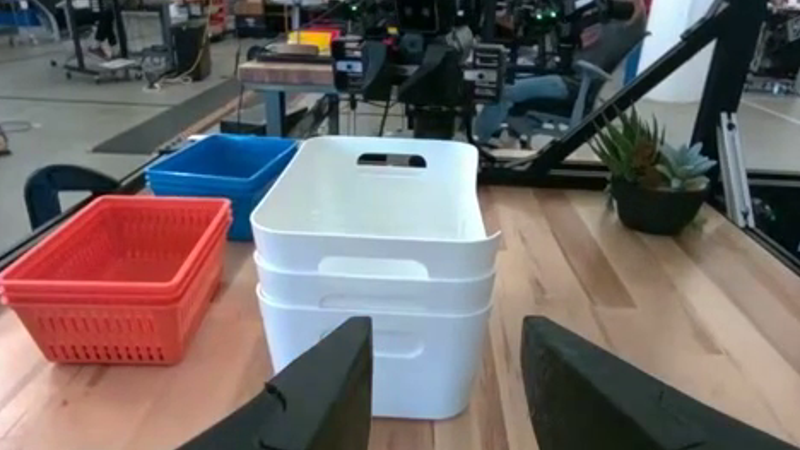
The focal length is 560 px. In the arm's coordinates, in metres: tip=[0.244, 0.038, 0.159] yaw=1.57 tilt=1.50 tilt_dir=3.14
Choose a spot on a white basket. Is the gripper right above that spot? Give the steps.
White basket: at (428, 346)
Spot straight below the gripper: below the picture
Error right in the picture: about 0.007 m
Error up in the picture: about 0.167 m
Picture right, in the arm's axes = (cos(yaw), sin(yaw)) = (cos(1.57), sin(1.57)) = (0.001, 1.000)
Picture up, in the arm's axes = (-sin(yaw), cos(yaw)) = (-1.000, 0.001)
Move = error right * picture right + error up * picture up = 0.007 * (0.001, 1.000) + 0.167 * (-1.000, 0.001) = (-0.167, 0.007) m
Target = tip + move = (0.244, 0.038) + (-0.167, 0.007) = (0.077, 0.045) m
Length of the move = sqrt((-0.167)^2 + 0.007^2) = 0.167 m
Lined up (within 0.02 m)? 0.167 >= 0.02, so no
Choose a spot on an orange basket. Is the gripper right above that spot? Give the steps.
Orange basket: at (110, 288)
Spot straight below the gripper: below the picture
Error right in the picture: about -0.190 m
Error up in the picture: about 0.211 m
Picture right, in the arm's axes = (cos(yaw), sin(yaw)) = (cos(1.57), sin(1.57)) = (0.001, 1.000)
Picture up, in the arm's axes = (-sin(yaw), cos(yaw)) = (-1.000, 0.001)
Move = error right * picture right + error up * picture up = -0.190 * (0.001, 1.000) + 0.211 * (-1.000, 0.001) = (-0.211, -0.190) m
Target = tip + move = (0.244, 0.038) + (-0.211, -0.190) = (0.033, -0.152) m
Length of the move = sqrt((-0.211)^2 + (-0.190)^2) = 0.284 m
Lined up (within 0.02 m)? 0.284 >= 0.02, so no
